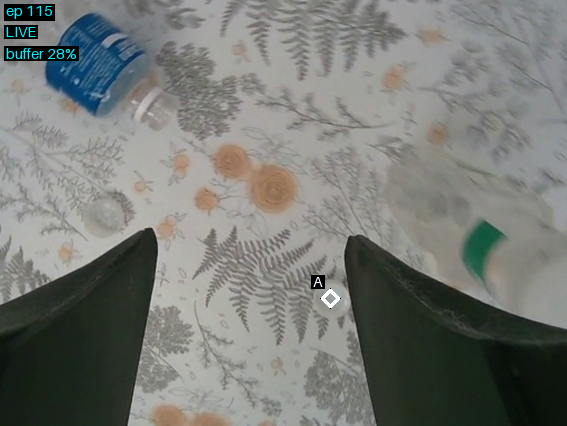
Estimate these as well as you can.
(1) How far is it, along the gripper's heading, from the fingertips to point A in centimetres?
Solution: Around 9.0cm
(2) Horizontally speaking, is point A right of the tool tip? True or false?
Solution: True
